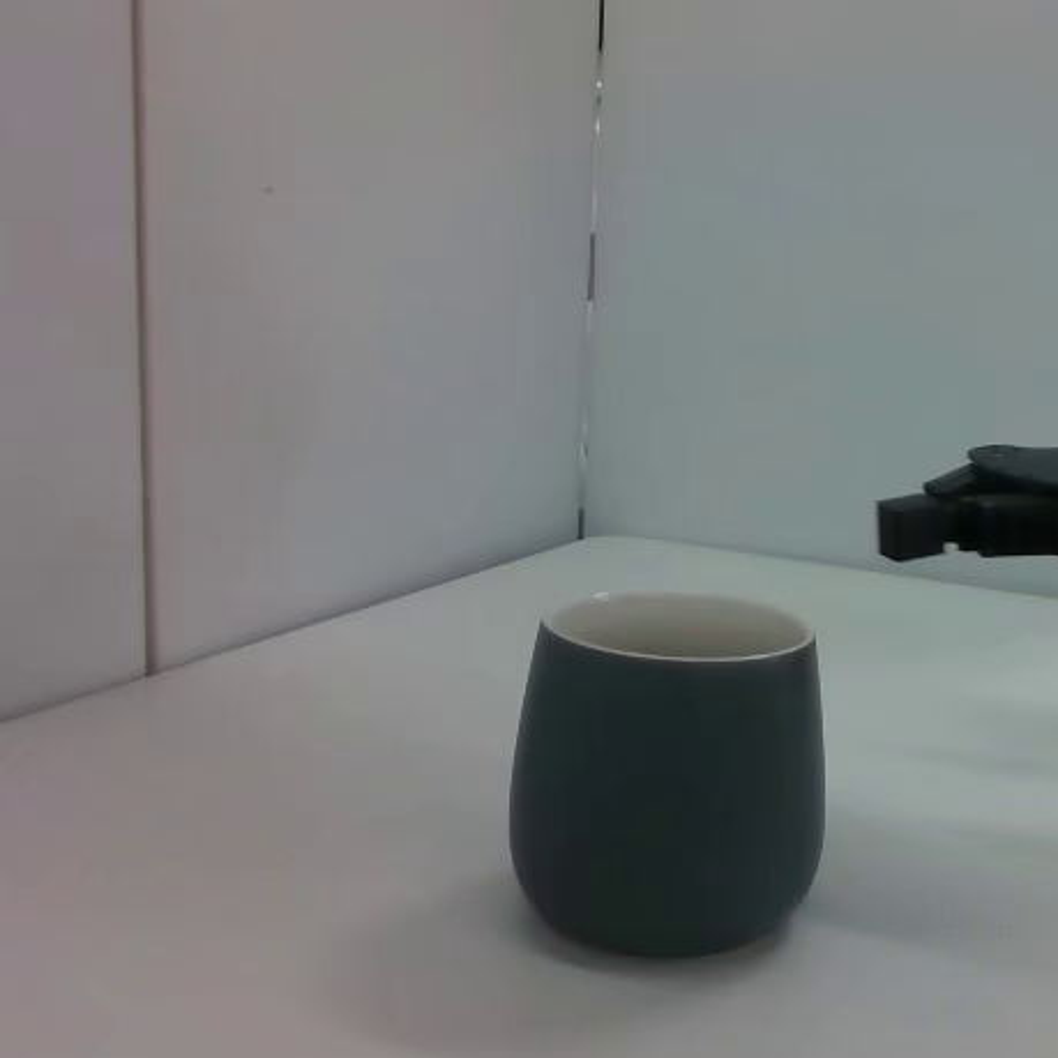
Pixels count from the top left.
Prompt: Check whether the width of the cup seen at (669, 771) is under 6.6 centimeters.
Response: No.

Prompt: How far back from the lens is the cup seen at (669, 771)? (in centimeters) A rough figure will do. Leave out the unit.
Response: 38

